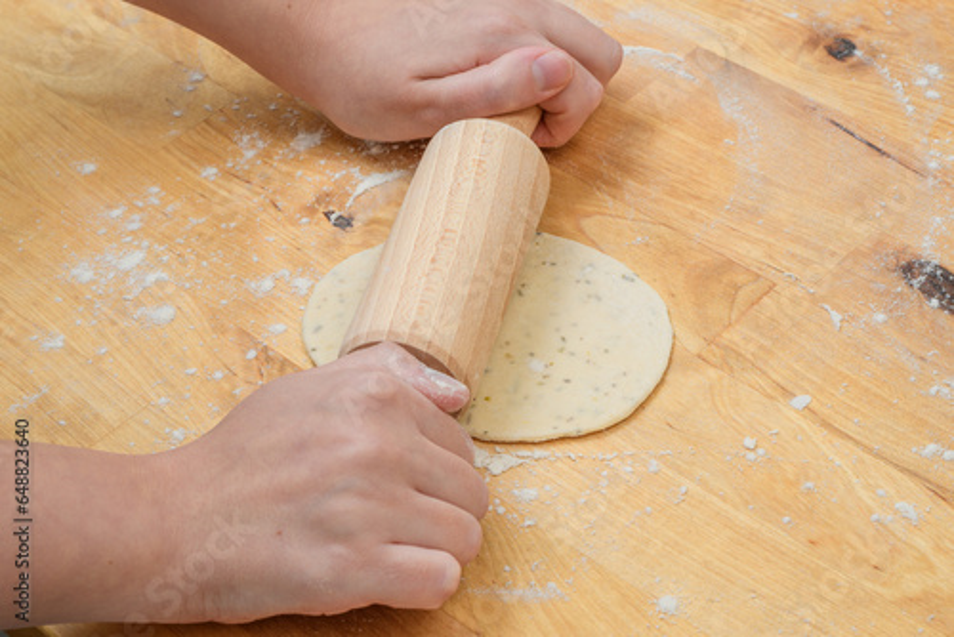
The camera sees the wooden rolling pin near (456, 245) at a depth of 60.9 centimetres.
Measured across, the wooden rolling pin near (456, 245) comes to 4.9 centimetres.
From one end to the other, the flattened dough near (540, 342) is roughly 13.7 centimetres.
